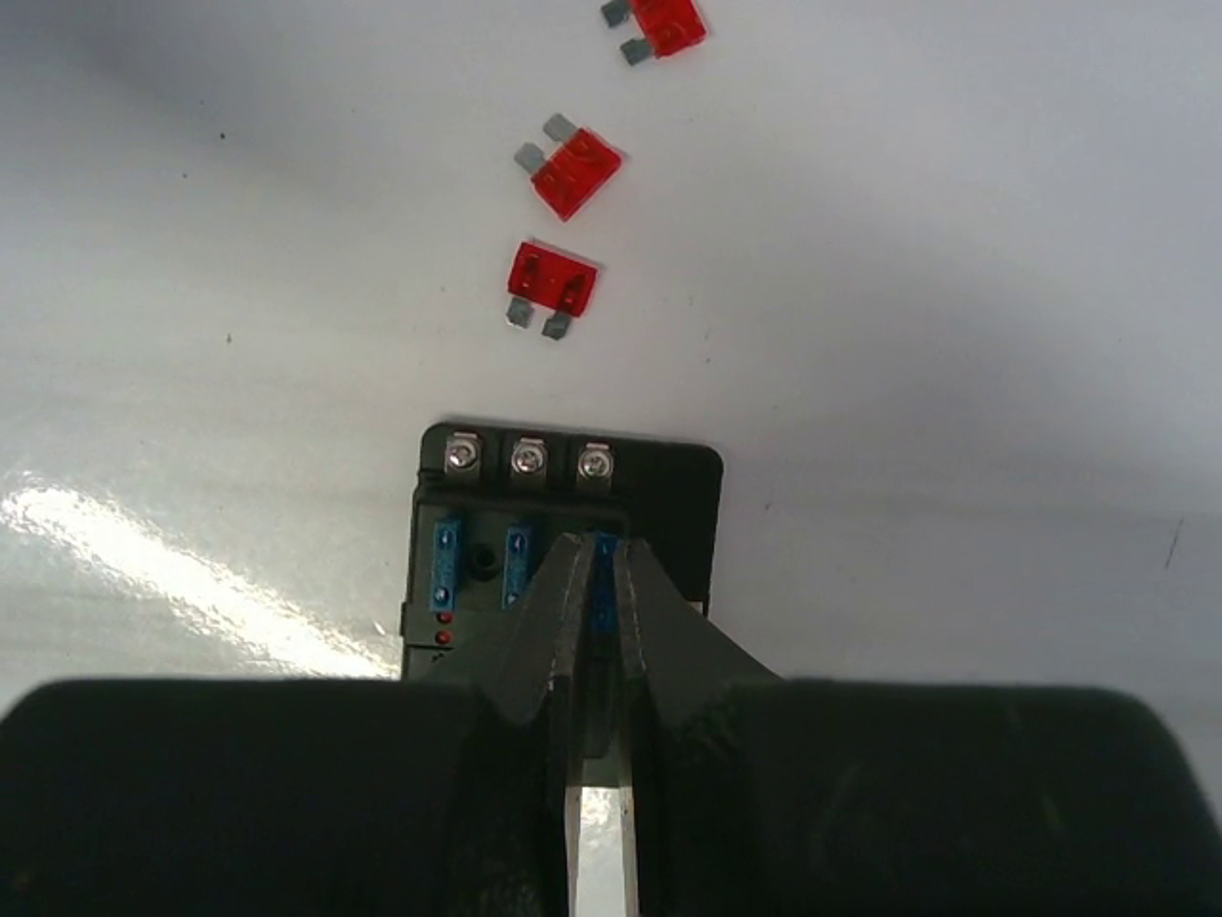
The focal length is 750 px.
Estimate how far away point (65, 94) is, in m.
0.16
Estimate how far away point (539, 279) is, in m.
0.17
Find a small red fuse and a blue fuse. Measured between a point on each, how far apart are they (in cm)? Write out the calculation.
Small red fuse: at (690, 29), depth ~ 16.9 cm
Blue fuse: at (447, 533), depth ~ 16.3 cm
Gap in the image plane ~ 12.6 cm
Depth gap = 16.9 - 16.3 = 0.6 cm
Total distance = sqrt(gap in the image plane**2 + depth gap**2) = sqrt(12.6**2 + 0.6**2) = 12.6 cm
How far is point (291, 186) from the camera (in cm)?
16.9
